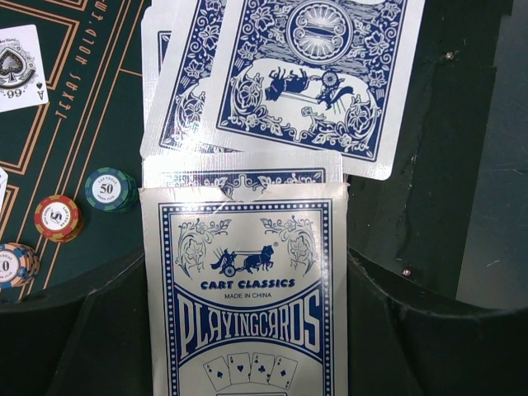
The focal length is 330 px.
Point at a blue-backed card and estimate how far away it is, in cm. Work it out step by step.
Location: (312, 73)
Endpoints: (222, 55), (406, 90)
Apparent size = sqrt((406 - 222)**2 + (90 - 55)**2) = 187 px
Actual size ~ 6.1 cm
Depth = focal length * actual size / apparent size = 330 * 6.1 / 187 = 10.8 cm
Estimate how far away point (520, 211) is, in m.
0.343
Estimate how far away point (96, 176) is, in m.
0.297
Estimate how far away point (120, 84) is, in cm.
33.4
